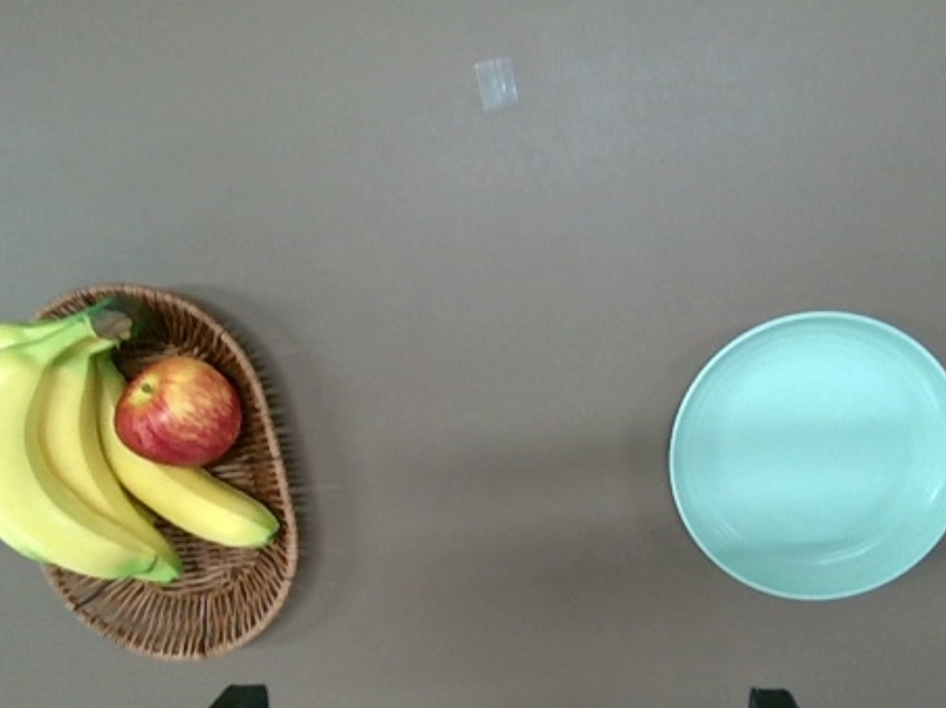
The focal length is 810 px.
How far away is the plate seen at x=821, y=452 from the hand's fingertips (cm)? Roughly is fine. roughly 44cm
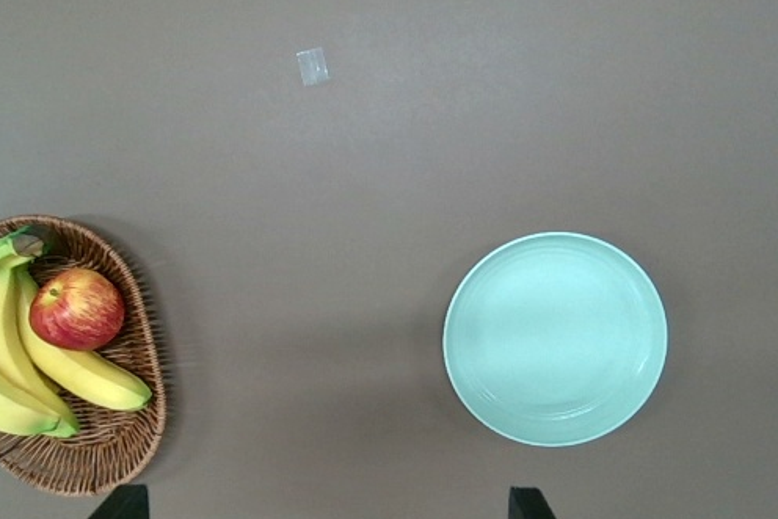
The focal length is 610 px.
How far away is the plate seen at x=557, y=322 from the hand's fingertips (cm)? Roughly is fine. roughly 44cm
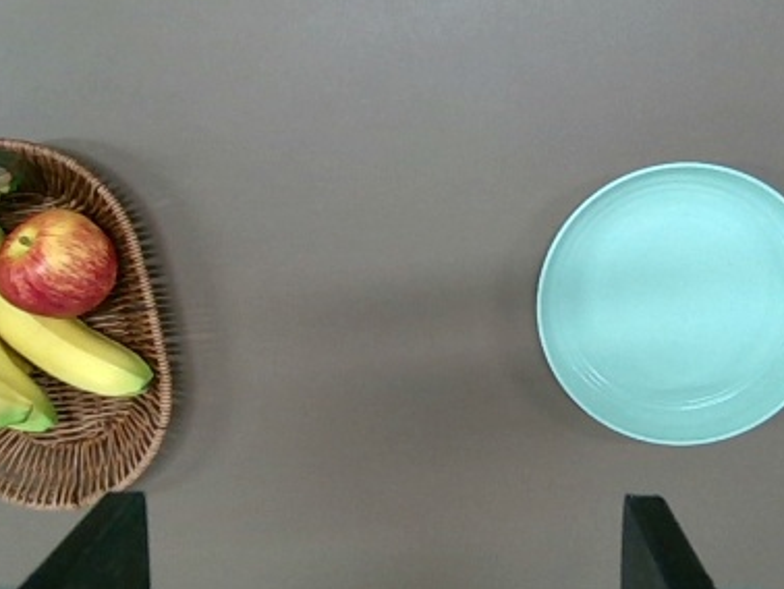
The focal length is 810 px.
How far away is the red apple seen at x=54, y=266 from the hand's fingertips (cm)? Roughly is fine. roughly 44cm
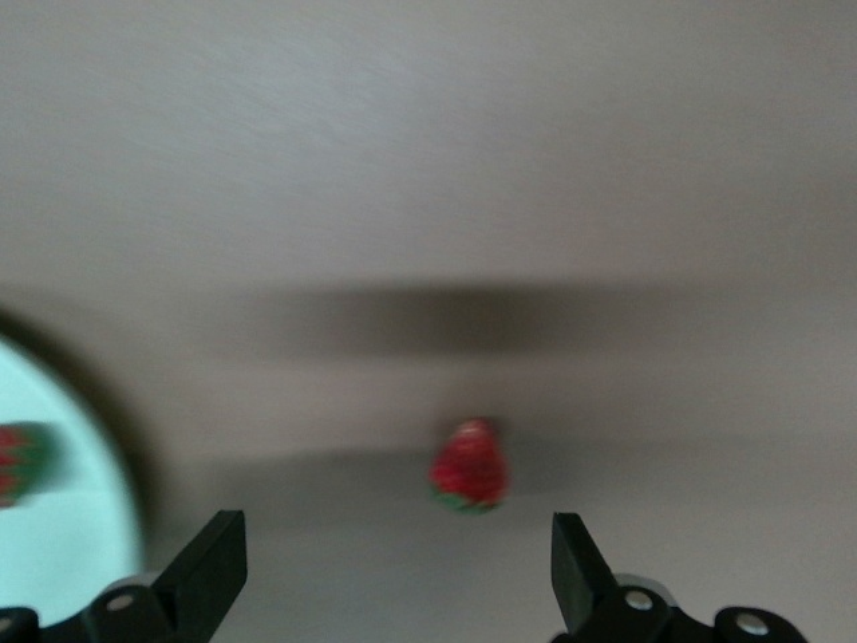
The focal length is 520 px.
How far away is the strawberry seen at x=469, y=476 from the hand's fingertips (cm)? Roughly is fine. roughly 5cm
